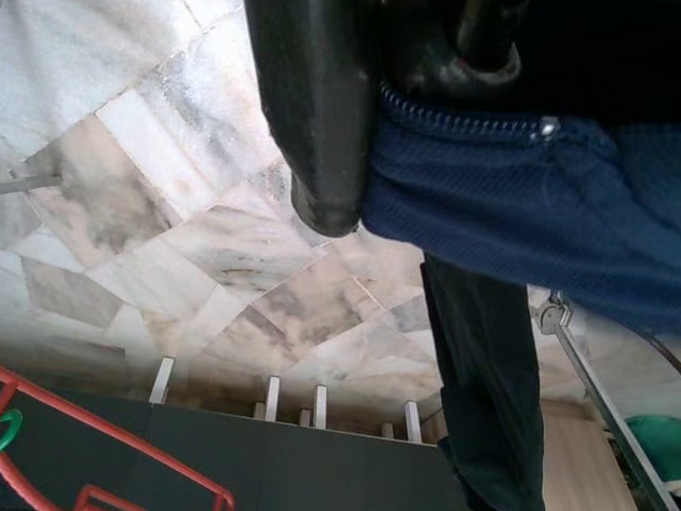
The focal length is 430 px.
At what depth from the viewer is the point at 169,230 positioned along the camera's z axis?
3.493 feet

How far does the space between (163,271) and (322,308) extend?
46.1cm

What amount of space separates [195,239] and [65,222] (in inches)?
12.22

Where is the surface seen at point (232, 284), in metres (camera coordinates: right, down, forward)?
(-0.304, 0.082, 1.217)

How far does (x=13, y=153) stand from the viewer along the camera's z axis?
912mm

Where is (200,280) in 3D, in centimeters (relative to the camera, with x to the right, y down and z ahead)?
(-39.1, 6.9, 120.1)

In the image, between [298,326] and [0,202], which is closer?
[0,202]

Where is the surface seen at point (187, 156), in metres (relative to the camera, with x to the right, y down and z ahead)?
(-0.325, -0.211, 0.916)

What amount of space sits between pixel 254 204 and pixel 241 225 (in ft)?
0.247

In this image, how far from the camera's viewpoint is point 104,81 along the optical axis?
803mm

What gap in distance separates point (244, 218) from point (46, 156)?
1.416 ft

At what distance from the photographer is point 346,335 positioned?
4.601 feet

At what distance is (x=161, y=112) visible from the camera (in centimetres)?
84.8

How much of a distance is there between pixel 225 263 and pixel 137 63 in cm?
52.5

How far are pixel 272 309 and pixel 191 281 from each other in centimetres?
24.9

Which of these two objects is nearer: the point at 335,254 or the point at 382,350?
the point at 335,254

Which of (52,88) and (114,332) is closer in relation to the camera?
(52,88)

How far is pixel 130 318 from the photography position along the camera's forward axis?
132.8 cm

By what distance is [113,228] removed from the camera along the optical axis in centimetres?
106.0

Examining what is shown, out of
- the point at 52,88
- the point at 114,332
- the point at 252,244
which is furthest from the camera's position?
the point at 114,332

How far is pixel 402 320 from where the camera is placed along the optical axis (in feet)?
4.413

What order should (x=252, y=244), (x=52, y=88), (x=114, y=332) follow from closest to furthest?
(x=52, y=88) < (x=252, y=244) < (x=114, y=332)

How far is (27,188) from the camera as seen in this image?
0.842m
